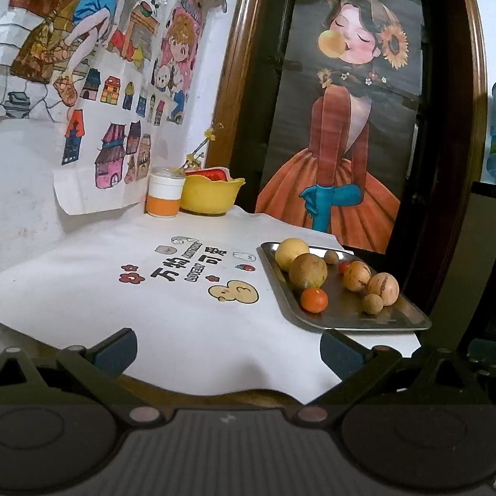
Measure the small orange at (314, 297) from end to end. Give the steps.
True size ≈ 3.0 cm
Opposite edges: (314, 288), (314, 313)
Size in the image = 313 − 288 = 25 px
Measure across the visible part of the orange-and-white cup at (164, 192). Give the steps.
True size ≈ 7.6 cm
Opposite edges: (148, 189), (181, 196)
Size in the image = √((181 − 148)² + (196 − 189)²) = 34 px
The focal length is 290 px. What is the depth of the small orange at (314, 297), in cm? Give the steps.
Depth = focal length × true size ÷ size in the image = 290 × 3.0 ÷ 25 = 34.8 cm
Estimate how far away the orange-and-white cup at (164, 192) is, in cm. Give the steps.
Depth = focal length × true size ÷ size in the image = 290 × 7.6 ÷ 34 = 64.8 cm
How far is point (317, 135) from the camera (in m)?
0.986
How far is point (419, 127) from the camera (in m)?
0.917
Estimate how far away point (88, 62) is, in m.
0.291
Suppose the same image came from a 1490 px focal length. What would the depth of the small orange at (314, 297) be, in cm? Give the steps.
Depth = focal length × true size ÷ size in the image = 1490 × 3.0 ÷ 25 = 178.8 cm
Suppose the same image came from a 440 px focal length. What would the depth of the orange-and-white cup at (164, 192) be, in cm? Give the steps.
Depth = focal length × true size ÷ size in the image = 440 × 7.6 ÷ 34 = 98.4 cm
